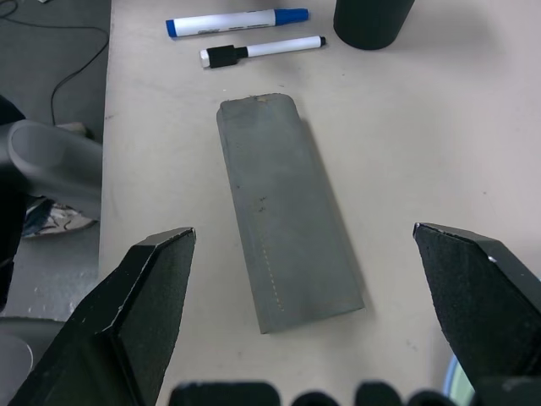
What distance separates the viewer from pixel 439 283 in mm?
89

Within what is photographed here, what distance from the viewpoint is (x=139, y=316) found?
65 mm

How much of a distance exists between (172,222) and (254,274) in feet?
0.220

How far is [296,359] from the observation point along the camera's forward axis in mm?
185

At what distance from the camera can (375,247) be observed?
21.5 cm

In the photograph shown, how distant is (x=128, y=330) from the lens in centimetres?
6.1

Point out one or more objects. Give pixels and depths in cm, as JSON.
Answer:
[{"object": "closed case", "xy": [287, 224], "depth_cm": 20.5}]

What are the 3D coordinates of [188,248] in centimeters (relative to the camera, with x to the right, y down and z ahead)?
(-2.3, 1.3, 9.8)

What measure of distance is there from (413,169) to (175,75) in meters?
0.205

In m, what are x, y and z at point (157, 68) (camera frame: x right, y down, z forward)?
(-0.092, -0.117, 0.284)

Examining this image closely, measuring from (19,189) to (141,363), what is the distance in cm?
39.6

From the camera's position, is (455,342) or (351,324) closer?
(455,342)

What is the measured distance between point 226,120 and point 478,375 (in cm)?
20.6

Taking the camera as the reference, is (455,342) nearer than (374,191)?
Yes

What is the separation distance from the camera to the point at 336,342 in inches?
7.47

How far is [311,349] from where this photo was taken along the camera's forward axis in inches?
7.39

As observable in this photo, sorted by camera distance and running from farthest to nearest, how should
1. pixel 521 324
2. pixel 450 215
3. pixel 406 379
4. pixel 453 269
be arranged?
pixel 450 215 → pixel 406 379 → pixel 453 269 → pixel 521 324

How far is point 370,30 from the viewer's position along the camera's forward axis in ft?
0.904
